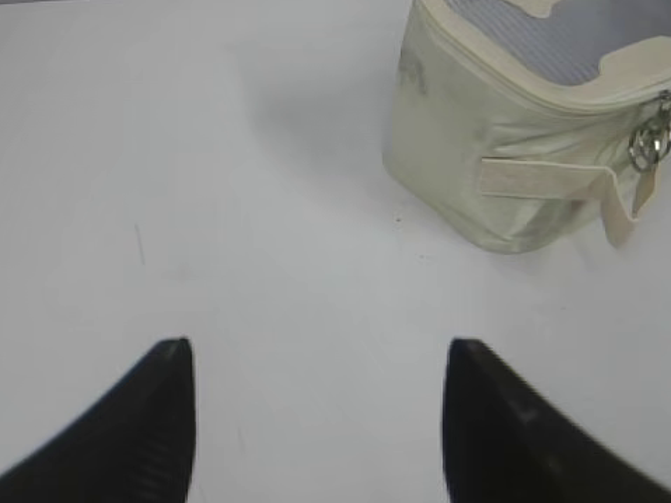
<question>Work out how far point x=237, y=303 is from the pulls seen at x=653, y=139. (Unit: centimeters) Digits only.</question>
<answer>28.9</answer>
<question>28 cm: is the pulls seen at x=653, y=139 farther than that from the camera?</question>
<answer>Yep</answer>
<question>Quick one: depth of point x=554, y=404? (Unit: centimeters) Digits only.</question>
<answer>40.8</answer>
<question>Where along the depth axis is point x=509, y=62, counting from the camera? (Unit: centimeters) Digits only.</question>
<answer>38.4</answer>
